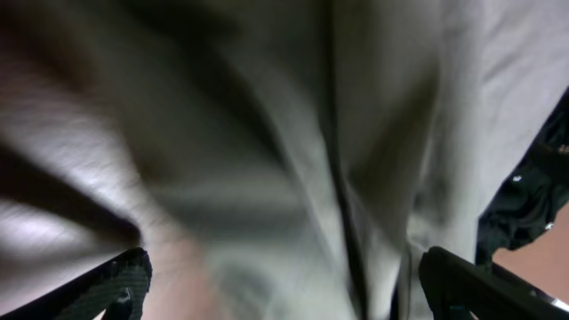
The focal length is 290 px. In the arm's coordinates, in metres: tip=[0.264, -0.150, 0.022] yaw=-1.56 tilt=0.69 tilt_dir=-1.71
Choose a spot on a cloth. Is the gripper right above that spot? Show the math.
Cloth: pixel (331, 120)
Going straight down, the gripper lands at: (230, 207)
Error right in the image ≈ 0.054 m
Error up in the image ≈ 0.023 m
Image right, in the arm's axes = (cos(yaw), sin(yaw)) = (cos(-1.56), sin(-1.56)) = (0.011, -1.000)
Image up, in the arm's axes = (-sin(yaw), cos(yaw)) = (1.000, 0.011)
Move = error right × image right + error up × image up = 0.054 × (0.011, -1.000) + 0.023 × (1.000, 0.011) = (0.024, -0.054) m
Target = tip + move = (0.264, -0.150) + (0.024, -0.054) = (0.288, -0.204) m
Distance to move = √(0.024² + (-0.054)²) = 0.059 m
Lined up (within 0.02 m)? 0.059 ≥ 0.02, so no
